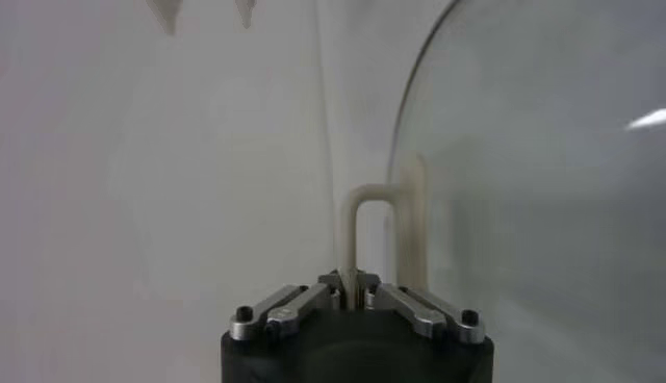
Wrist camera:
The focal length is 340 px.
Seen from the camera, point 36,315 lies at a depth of 51.8 cm.
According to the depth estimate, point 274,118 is 52.6 cm from the camera.
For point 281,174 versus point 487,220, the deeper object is point 281,174.
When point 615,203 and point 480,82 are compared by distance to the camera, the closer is point 615,203.
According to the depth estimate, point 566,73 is 16.2 cm from the camera.
